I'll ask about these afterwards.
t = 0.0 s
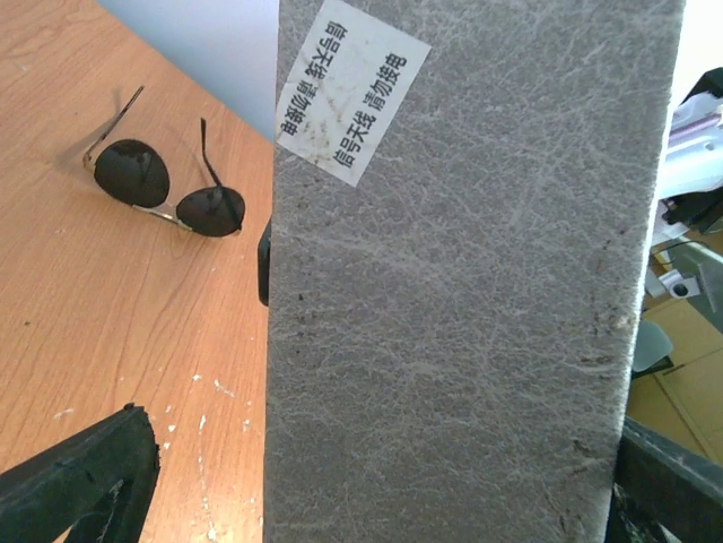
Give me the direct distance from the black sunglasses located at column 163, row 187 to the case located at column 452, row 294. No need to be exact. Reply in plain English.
The distance from the black sunglasses located at column 163, row 187 to the case located at column 452, row 294 is 37 cm.
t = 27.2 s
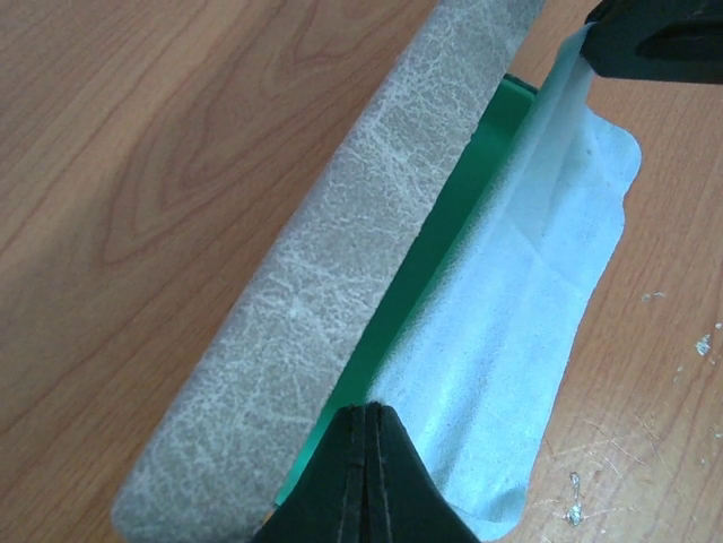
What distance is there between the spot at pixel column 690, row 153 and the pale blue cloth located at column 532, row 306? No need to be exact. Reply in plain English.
The estimated distance from the pale blue cloth located at column 532, row 306 to the spot at pixel column 690, row 153 is 11 cm.
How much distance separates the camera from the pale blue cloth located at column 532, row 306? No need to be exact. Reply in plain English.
Seen from the camera, the pale blue cloth located at column 532, row 306 lies at a depth of 15 cm.
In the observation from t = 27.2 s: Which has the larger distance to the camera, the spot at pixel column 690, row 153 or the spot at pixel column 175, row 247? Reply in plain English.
Depth comparison of the spot at pixel column 690, row 153 and the spot at pixel column 175, row 247: the farther is the spot at pixel column 690, row 153.
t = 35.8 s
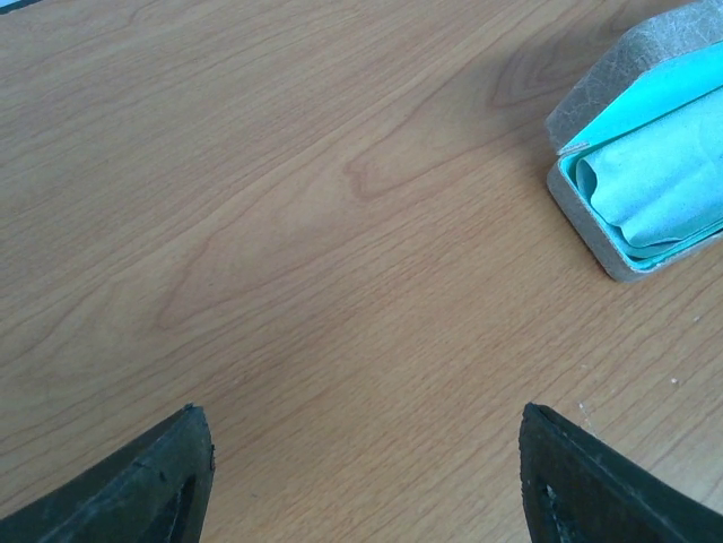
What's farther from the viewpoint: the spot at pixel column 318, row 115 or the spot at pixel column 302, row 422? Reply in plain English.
Of the spot at pixel column 318, row 115 and the spot at pixel column 302, row 422, the one sitting further away is the spot at pixel column 318, row 115.
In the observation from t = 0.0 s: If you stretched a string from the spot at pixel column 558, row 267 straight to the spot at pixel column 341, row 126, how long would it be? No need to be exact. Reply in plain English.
Going straight from the spot at pixel column 558, row 267 to the spot at pixel column 341, row 126 covers 4 cm.
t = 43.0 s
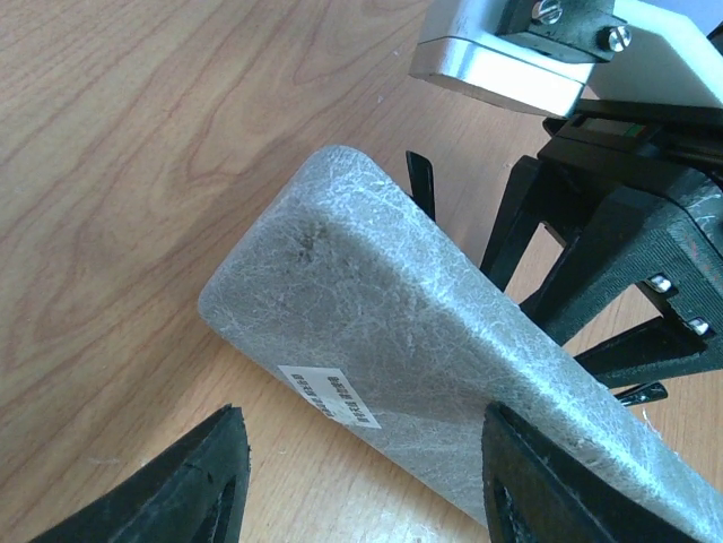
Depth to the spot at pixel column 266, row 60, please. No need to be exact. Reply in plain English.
The spot at pixel column 266, row 60 is at a depth of 18 cm.
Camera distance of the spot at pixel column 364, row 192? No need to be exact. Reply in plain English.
The estimated depth of the spot at pixel column 364, row 192 from the camera is 8 cm.
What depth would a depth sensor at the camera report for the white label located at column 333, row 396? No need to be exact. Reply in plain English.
In camera coordinates, the white label located at column 333, row 396 has a depth of 12 cm.
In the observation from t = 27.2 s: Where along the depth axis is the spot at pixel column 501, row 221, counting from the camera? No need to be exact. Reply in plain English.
The spot at pixel column 501, row 221 lies at roughly 14 cm from the camera.
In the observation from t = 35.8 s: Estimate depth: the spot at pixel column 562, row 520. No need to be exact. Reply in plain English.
The spot at pixel column 562, row 520 is at a depth of 8 cm.
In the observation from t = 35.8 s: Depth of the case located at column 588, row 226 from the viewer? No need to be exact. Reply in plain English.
The case located at column 588, row 226 has a depth from the camera of 20 cm.
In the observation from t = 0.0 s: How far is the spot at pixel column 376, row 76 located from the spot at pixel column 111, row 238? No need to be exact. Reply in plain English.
The direct distance between the spot at pixel column 376, row 76 and the spot at pixel column 111, row 238 works out to 34 cm.
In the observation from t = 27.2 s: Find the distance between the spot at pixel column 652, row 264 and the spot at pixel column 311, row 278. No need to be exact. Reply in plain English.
The spot at pixel column 652, row 264 and the spot at pixel column 311, row 278 are 16 cm apart.
